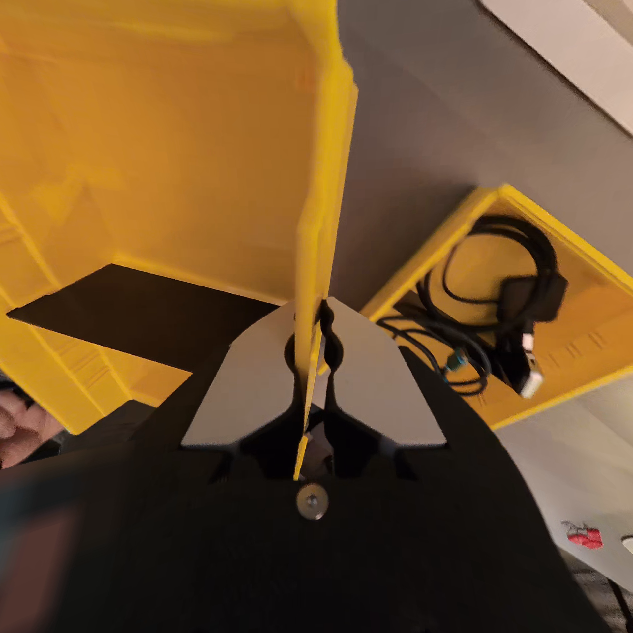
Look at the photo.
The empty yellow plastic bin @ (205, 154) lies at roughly 15.6 cm from the camera.
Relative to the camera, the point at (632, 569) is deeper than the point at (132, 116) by 48.3 cm.
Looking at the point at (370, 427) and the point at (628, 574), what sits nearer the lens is the point at (370, 427).
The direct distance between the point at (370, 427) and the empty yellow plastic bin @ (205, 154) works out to 17.1 cm.
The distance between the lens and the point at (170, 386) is 25.6 cm.
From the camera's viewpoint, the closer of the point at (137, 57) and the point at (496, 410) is the point at (137, 57).
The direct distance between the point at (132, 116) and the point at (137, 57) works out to 3.0 cm.
